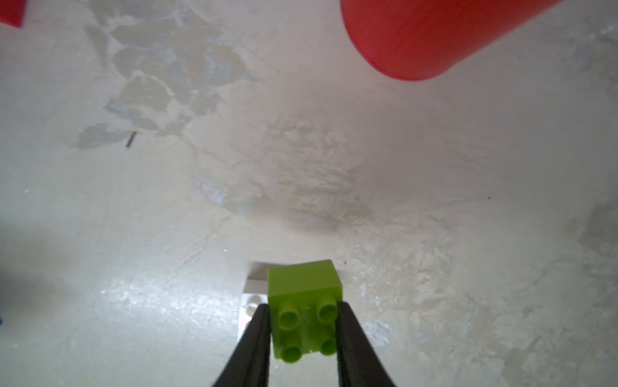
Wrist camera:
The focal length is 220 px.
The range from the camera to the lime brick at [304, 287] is 9.1 centimetres.
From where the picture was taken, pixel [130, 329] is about 15.7 centimetres away.
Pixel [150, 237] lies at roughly 15.4 centimetres from the camera.
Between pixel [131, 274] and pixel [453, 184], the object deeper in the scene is pixel [453, 184].
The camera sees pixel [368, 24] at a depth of 13.9 centimetres.
